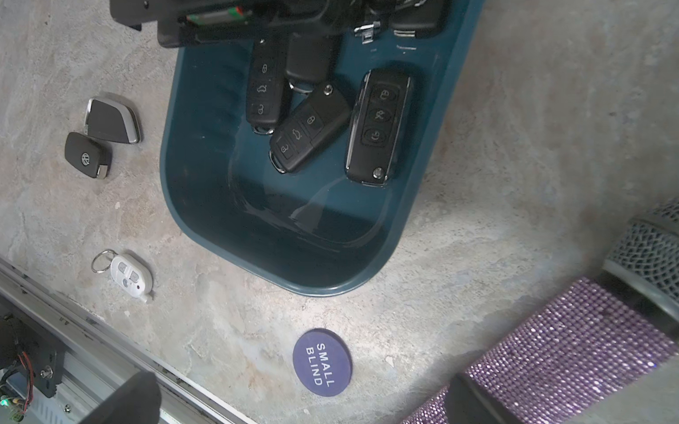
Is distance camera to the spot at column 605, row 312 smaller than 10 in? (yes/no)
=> Yes
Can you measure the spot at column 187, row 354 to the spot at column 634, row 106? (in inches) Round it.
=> 15
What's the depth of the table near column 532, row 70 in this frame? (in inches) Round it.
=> 8
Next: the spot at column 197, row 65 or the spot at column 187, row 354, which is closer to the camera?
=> spot at column 197, row 65
